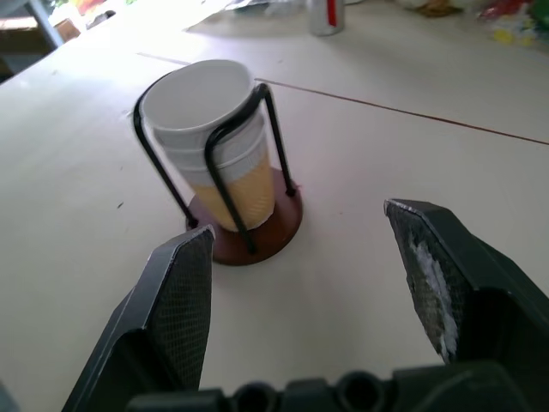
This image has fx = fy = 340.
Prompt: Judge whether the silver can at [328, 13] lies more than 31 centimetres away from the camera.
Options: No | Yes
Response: Yes

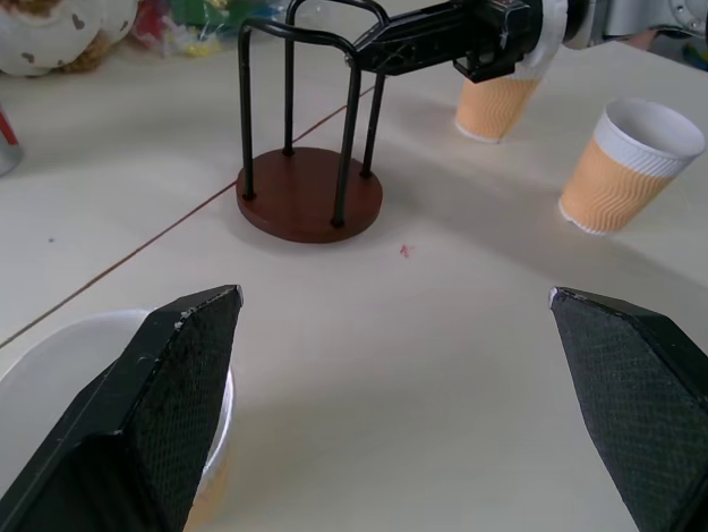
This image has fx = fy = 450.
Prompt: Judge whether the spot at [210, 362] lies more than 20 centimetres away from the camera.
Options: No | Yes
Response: No

